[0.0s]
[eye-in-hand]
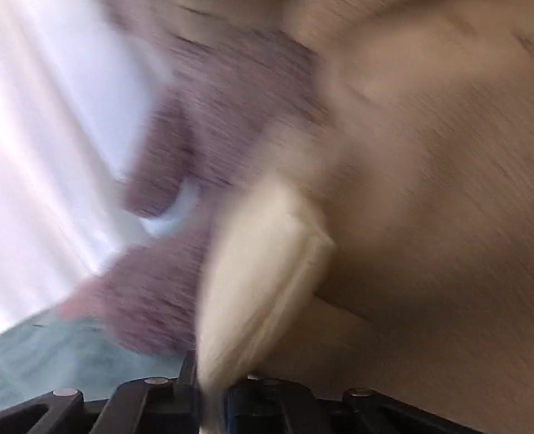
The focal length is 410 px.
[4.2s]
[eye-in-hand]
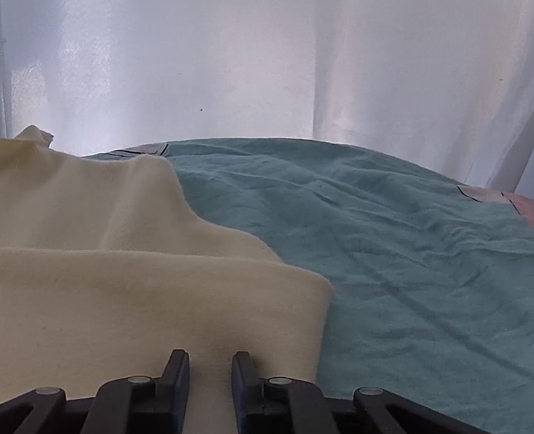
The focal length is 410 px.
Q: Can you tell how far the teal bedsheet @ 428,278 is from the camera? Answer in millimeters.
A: Approximately 231 millimeters.
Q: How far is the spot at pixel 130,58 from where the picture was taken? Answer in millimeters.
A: 355 millimeters, roughly.
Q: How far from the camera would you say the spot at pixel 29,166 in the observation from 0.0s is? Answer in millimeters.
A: Looks like 429 millimeters.
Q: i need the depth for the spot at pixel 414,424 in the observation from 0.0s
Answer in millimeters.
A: Around 74 millimeters.
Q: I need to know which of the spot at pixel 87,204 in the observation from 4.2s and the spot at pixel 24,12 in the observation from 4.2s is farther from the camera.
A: The spot at pixel 24,12 in the observation from 4.2s is the more distant one.
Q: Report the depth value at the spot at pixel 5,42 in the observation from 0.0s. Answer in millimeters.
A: 373 millimeters from the camera.
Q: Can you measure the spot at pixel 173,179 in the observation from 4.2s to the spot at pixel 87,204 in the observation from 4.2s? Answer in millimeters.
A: It's about 58 millimeters.
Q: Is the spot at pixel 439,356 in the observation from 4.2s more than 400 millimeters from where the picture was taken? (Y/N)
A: N
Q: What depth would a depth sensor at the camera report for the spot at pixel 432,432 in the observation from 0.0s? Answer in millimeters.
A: Looks like 70 millimeters.
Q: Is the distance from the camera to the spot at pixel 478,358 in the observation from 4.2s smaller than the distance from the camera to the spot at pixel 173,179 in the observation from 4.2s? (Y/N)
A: Y
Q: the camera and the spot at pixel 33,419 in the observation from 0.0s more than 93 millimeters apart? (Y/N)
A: N
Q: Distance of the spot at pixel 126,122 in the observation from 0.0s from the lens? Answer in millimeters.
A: Its depth is about 501 millimeters.
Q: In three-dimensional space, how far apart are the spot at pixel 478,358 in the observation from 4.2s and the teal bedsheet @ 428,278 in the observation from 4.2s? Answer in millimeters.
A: About 59 millimeters apart.
